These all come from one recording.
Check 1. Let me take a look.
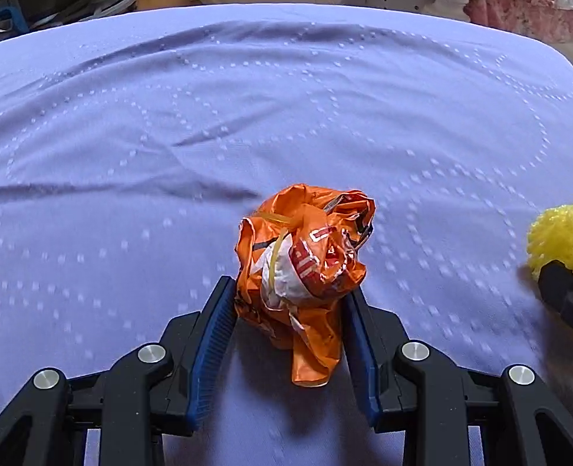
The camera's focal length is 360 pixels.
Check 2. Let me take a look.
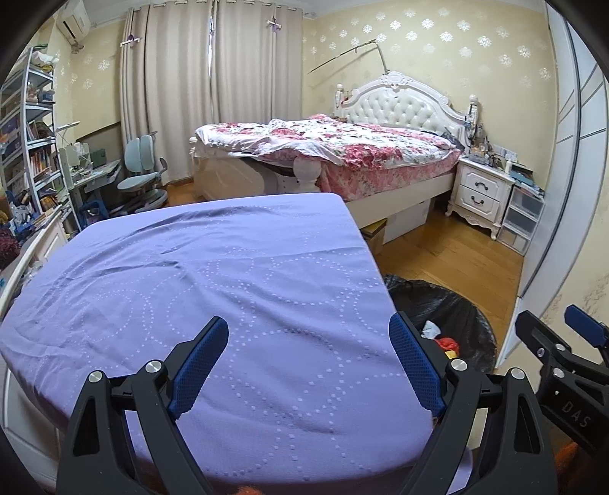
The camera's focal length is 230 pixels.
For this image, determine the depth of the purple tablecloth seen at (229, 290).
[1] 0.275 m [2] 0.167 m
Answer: [1] 0.275 m
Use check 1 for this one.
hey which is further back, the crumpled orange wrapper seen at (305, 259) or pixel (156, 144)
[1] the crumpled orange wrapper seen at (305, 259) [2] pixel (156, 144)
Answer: [2] pixel (156, 144)
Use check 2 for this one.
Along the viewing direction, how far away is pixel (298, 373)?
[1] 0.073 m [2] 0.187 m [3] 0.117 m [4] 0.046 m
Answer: [2] 0.187 m
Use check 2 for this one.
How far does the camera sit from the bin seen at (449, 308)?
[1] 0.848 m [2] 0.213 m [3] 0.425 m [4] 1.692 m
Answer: [3] 0.425 m
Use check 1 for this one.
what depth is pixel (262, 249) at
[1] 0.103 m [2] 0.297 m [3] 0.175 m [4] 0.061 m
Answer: [1] 0.103 m
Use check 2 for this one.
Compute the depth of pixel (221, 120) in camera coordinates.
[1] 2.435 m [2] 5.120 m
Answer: [1] 2.435 m
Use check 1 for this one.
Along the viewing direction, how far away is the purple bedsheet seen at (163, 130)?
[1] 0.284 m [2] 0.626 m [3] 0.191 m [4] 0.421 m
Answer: [3] 0.191 m
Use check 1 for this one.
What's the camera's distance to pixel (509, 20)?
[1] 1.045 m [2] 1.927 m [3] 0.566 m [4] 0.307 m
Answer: [3] 0.566 m
